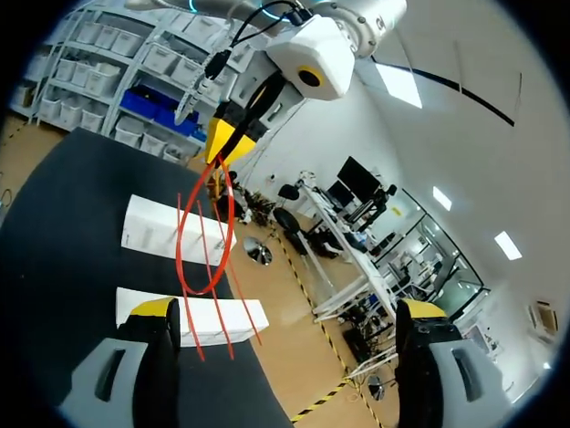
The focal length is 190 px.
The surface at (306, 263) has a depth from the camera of 102.6in.
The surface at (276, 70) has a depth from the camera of 6.3in.
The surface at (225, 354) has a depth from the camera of 12.4in.
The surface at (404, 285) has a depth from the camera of 87.6in.
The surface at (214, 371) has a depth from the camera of 10.4in.
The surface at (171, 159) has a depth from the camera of 64.1in.
